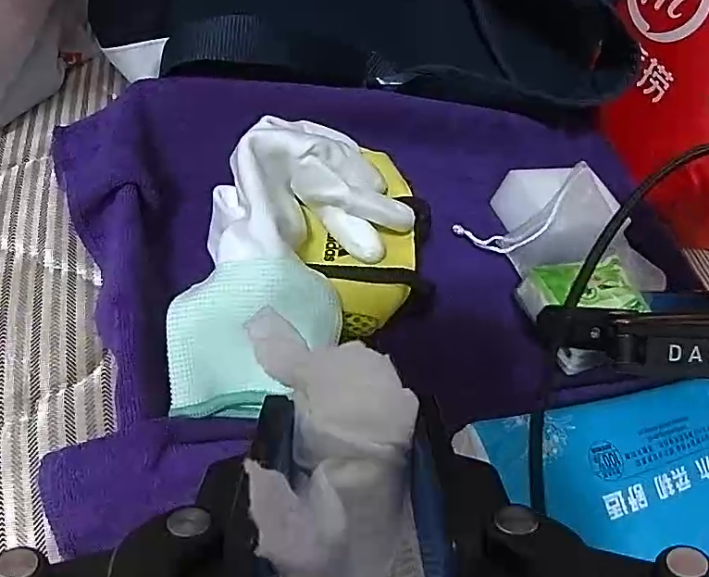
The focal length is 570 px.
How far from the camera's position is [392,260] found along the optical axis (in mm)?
253

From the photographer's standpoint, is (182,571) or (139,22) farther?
(139,22)

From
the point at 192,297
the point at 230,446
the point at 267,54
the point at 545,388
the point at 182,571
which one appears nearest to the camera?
the point at 182,571

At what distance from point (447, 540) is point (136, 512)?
0.395 feet

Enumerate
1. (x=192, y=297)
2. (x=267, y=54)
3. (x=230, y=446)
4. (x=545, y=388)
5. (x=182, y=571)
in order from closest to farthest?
(x=182, y=571) < (x=230, y=446) < (x=192, y=297) < (x=545, y=388) < (x=267, y=54)

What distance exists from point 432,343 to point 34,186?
22.0 centimetres

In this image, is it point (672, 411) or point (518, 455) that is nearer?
point (518, 455)

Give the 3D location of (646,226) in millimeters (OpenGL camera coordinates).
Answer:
(199, 41, -349)

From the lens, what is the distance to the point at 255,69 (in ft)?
0.952

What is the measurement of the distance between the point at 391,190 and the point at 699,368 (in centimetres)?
16.6

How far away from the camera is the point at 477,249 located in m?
0.317

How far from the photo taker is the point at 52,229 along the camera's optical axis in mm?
251

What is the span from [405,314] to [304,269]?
0.075m

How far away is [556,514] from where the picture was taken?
0.168 meters

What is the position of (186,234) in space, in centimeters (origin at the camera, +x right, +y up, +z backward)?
(-8.1, 2.6, -26.6)

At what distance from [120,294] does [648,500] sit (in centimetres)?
21.1

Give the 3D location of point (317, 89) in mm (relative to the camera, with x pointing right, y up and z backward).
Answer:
(-21, 113, -310)

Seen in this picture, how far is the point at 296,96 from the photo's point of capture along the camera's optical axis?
30.5 cm

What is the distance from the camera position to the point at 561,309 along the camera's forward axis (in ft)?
0.812

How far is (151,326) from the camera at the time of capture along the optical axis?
7.94 inches

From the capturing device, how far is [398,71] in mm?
337

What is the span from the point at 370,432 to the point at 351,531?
21mm

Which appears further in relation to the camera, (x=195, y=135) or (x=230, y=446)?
(x=195, y=135)
